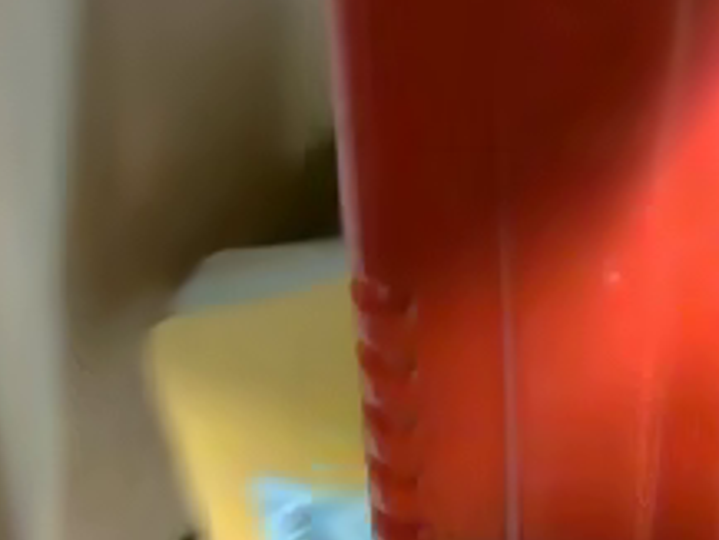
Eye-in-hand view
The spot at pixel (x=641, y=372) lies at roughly 60 mm from the camera.
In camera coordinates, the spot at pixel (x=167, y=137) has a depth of 175 mm.
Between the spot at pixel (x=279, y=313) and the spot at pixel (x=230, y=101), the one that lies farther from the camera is the spot at pixel (x=230, y=101).
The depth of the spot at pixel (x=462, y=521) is 65 mm.
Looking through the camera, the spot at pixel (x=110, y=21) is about 161 mm away.
